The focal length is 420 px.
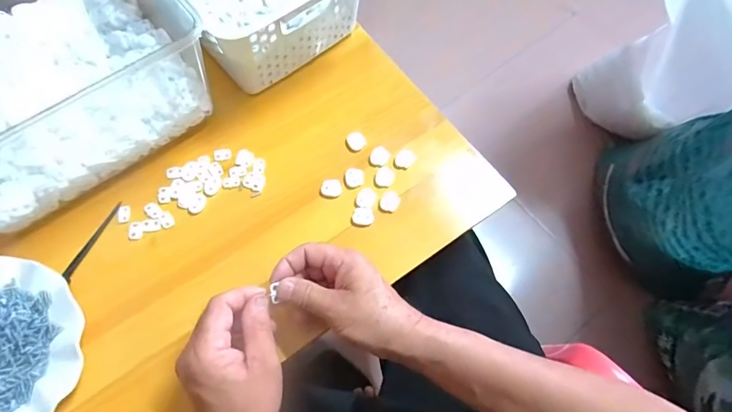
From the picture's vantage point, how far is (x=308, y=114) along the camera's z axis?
499mm

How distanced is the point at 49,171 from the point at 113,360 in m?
0.210

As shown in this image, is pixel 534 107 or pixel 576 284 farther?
pixel 534 107

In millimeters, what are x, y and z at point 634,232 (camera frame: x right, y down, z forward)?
(510, 50, 825)

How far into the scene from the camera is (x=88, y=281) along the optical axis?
0.397m

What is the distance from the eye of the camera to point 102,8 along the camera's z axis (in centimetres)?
48.8

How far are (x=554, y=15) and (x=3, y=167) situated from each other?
122.4cm

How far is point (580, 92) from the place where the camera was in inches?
43.01

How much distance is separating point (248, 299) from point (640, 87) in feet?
2.972

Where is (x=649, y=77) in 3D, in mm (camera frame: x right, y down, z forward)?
(556, -253, 852)

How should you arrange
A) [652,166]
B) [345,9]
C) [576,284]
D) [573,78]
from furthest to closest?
[573,78]
[576,284]
[652,166]
[345,9]

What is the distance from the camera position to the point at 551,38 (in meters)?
1.121

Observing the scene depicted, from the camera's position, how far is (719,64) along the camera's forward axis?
77.6 centimetres

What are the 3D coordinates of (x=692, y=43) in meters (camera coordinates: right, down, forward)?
(0.568, -0.284, 0.758)

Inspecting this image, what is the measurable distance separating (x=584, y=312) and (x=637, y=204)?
0.298 m

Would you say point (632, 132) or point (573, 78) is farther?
point (573, 78)

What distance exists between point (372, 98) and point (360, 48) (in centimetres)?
7.6

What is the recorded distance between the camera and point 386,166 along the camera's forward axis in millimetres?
472

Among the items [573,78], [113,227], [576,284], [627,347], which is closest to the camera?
[113,227]

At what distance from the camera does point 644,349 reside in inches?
34.08

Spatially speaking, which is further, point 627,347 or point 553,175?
point 553,175

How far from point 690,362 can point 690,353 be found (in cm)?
1.6

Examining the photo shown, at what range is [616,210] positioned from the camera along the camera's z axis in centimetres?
87.5
